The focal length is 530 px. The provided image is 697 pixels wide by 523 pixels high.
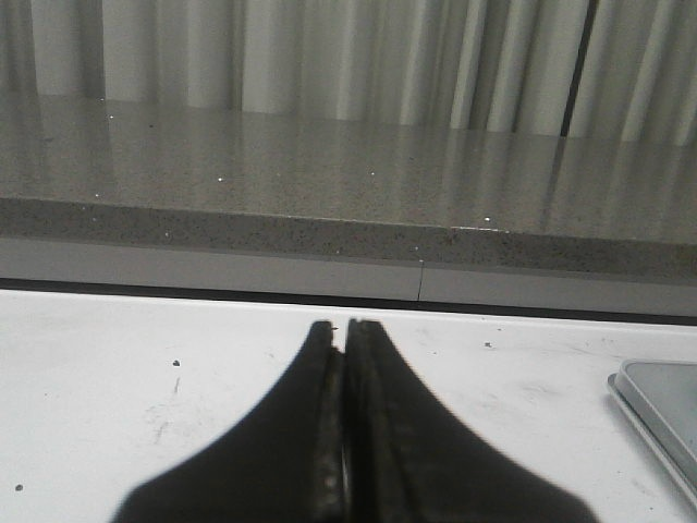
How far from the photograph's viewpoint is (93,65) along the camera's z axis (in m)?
1.03

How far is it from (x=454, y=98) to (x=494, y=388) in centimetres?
69.4

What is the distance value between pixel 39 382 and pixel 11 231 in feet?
0.61

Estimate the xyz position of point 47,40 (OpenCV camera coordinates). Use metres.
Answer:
(-0.549, -0.357, 0.979)

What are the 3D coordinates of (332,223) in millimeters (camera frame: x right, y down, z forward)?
(-16, -13, 522)

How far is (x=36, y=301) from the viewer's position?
0.52 metres

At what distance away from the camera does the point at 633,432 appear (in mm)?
406

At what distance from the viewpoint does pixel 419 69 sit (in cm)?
98.4

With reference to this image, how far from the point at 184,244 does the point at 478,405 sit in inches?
12.26

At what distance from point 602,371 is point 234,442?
0.49 metres

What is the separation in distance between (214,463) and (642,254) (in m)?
0.56

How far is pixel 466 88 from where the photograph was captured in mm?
995

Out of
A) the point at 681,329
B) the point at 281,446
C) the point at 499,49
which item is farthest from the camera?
the point at 499,49

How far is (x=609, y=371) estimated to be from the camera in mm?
483

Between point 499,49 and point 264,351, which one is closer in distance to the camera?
point 264,351

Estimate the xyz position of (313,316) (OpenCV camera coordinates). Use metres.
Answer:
(-0.036, 0.079, 0.532)

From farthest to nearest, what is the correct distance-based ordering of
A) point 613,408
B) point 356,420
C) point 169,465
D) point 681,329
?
1. point 681,329
2. point 613,408
3. point 169,465
4. point 356,420

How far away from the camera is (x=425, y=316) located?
55.0 centimetres

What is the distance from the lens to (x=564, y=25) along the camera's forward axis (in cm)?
96.2

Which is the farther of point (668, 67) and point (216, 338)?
point (668, 67)

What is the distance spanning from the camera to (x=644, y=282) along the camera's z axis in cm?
56.8

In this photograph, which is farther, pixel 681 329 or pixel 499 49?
pixel 499 49

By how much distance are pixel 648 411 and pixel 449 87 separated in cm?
76.3
